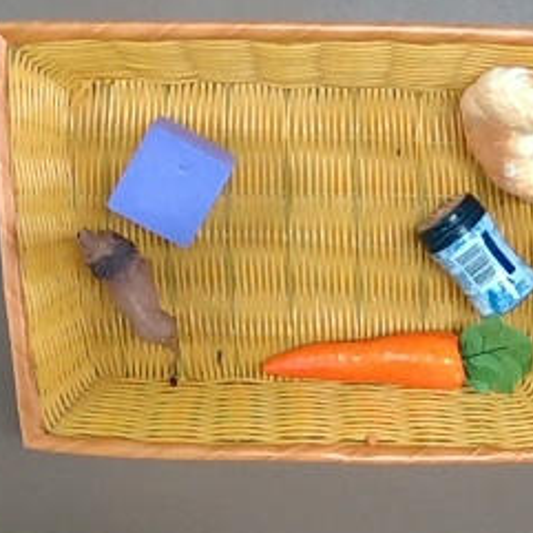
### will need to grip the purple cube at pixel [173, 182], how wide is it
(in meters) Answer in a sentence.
The width across the purple cube at pixel [173, 182] works out to 0.060 meters.

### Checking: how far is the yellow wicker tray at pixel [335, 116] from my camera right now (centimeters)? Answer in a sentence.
The yellow wicker tray at pixel [335, 116] is at a depth of 60.0 centimeters.

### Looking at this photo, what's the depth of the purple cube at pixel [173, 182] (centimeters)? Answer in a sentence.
From the lens, the purple cube at pixel [173, 182] is about 54.7 centimeters away.

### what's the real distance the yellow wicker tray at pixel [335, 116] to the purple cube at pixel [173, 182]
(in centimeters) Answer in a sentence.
Taking depth into account, the yellow wicker tray at pixel [335, 116] and the purple cube at pixel [173, 182] are 12.8 centimeters apart.

